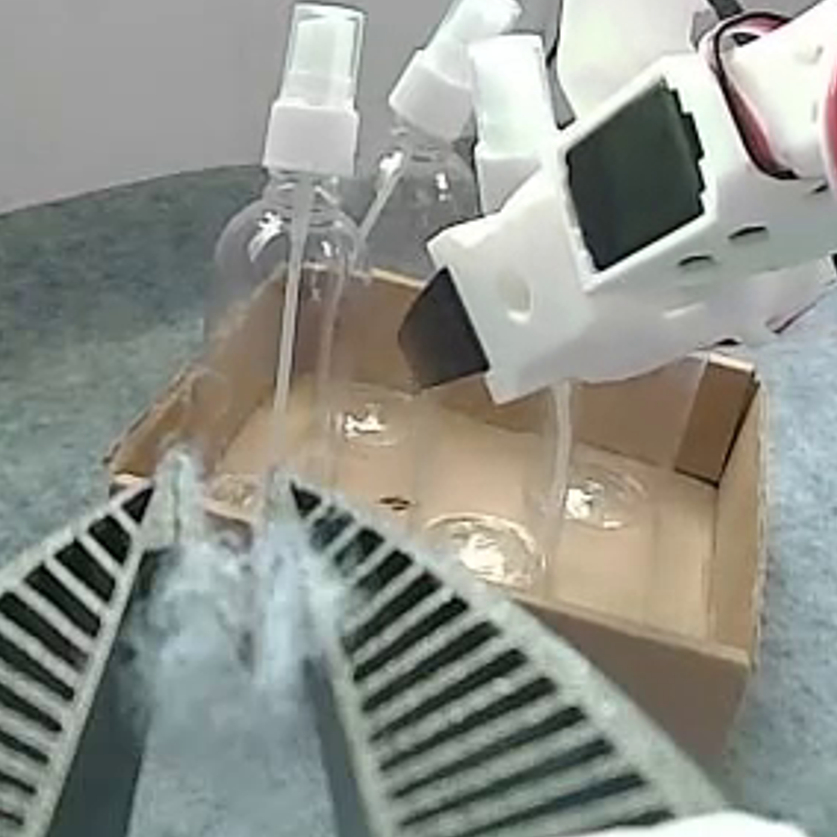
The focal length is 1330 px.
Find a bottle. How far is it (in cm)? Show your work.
Position in the image: (287, 260)
Opposite edges: (217, 248), (363, 265)
Apparent span = √((363 − 217)² + (265 − 248)²) = 147 px
True span ≈ 3.9 cm
Distance = focal length × true span / apparent span = 1330 × 3.9 / 147 = 35.3 cm
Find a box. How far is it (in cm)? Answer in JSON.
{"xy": [658, 593], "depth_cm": 37.1}
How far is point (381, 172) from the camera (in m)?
0.390
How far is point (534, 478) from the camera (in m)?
0.418
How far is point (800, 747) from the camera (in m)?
0.326
